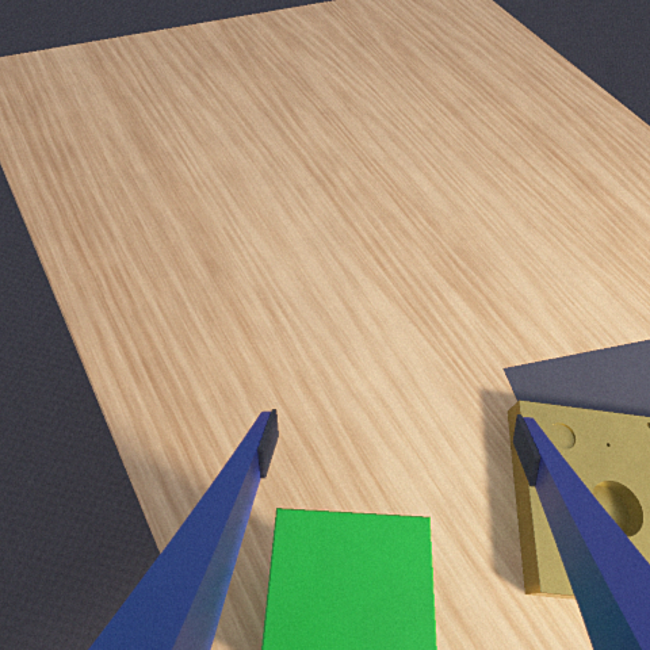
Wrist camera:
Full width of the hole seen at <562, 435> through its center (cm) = 2.8
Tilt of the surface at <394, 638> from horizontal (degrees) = 0
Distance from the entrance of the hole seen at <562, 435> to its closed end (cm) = 0.4
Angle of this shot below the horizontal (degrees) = 58
